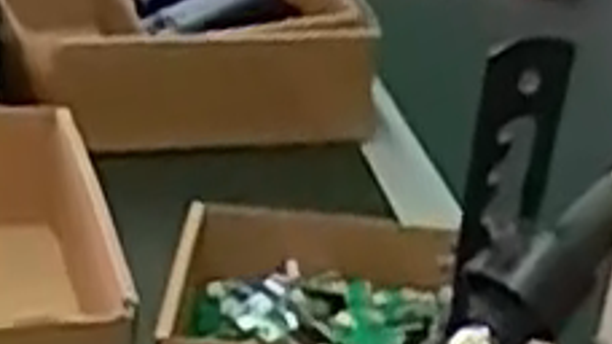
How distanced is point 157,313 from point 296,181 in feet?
1.217

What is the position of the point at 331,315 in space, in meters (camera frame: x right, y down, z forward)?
(0.011, 0.065, 0.716)

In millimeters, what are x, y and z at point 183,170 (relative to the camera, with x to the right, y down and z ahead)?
(-73, -1, 942)

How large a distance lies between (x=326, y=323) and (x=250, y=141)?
0.253 metres

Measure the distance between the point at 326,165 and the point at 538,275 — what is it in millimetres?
531

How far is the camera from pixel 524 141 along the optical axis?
1.497 ft

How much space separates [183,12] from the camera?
973 mm

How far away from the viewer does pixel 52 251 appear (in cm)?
83.5

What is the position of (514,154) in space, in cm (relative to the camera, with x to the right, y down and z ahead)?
(5.9, -0.5, 46.0)

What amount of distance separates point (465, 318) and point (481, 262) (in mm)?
20

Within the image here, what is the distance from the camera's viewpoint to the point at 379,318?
2.371 ft

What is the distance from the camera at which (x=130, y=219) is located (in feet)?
3.282

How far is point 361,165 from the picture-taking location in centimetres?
99.6

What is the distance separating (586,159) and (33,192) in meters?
0.388

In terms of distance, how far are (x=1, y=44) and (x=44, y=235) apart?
255 millimetres

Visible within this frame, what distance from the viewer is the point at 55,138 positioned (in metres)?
0.759

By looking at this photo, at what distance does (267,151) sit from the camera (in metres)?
0.958

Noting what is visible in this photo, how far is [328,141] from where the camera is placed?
0.955 m
